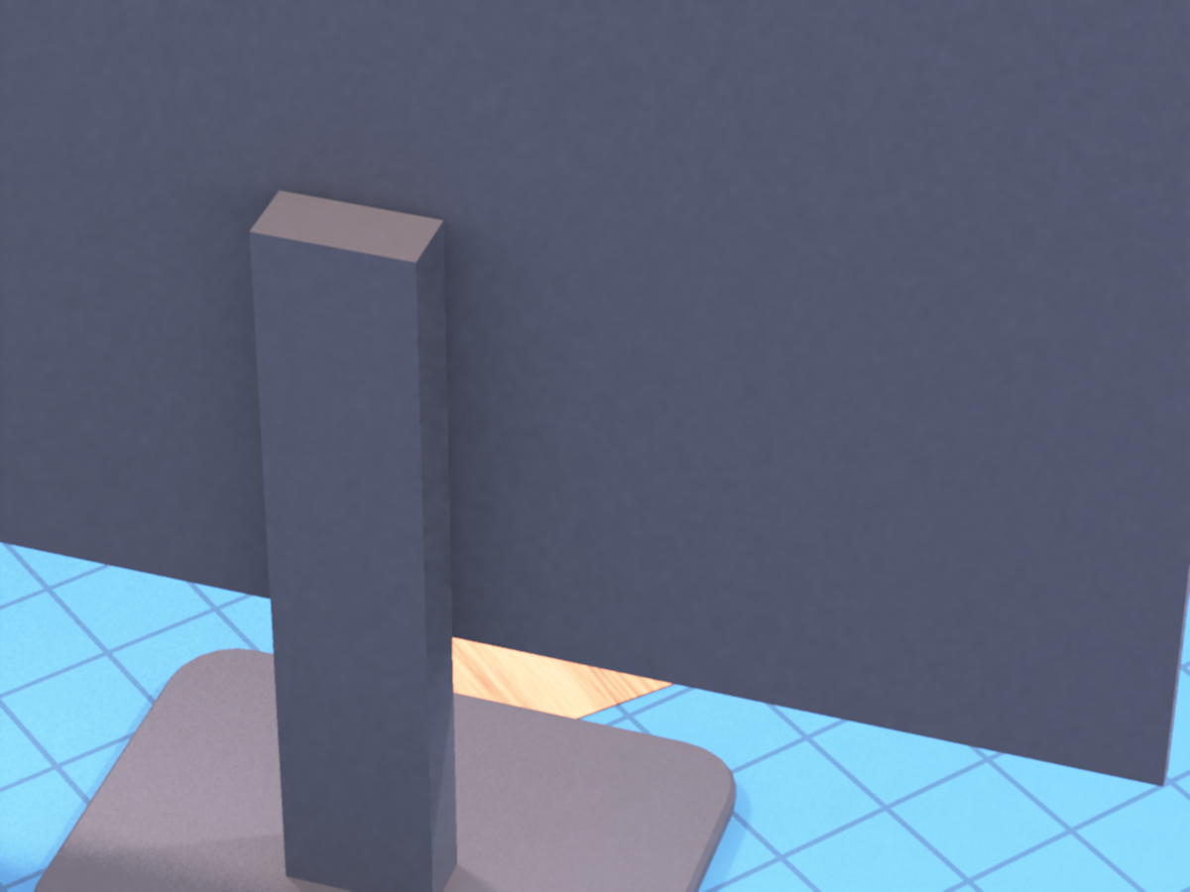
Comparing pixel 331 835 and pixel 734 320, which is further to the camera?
pixel 331 835

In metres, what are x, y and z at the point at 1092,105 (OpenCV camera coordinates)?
(0.143, -0.098, 1.135)

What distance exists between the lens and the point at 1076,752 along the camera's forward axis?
127.4 cm

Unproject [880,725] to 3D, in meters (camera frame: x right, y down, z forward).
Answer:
(0.094, 0.092, 1.294)

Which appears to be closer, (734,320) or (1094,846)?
(734,320)

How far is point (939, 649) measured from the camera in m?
1.268

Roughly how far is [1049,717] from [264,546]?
0.891 feet

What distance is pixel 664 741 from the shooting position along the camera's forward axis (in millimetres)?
1444

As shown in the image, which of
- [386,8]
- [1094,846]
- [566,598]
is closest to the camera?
[386,8]

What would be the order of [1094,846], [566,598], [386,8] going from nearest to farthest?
[386,8], [566,598], [1094,846]

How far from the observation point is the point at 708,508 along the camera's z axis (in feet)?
4.149

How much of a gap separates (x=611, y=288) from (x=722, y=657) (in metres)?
0.144

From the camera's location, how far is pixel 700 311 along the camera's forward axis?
122.1 centimetres

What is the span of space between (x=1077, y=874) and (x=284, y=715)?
0.291 meters

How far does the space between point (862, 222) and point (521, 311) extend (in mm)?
122

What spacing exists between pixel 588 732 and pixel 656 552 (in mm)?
182

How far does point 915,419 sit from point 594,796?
0.856ft

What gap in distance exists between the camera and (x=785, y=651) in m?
1.289

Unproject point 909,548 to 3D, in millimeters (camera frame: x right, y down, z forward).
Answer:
(100, 32, 1248)

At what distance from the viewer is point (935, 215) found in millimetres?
1174

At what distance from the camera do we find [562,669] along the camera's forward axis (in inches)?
58.71

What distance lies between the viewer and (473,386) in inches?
49.85

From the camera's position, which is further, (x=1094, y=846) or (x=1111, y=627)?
(x=1094, y=846)
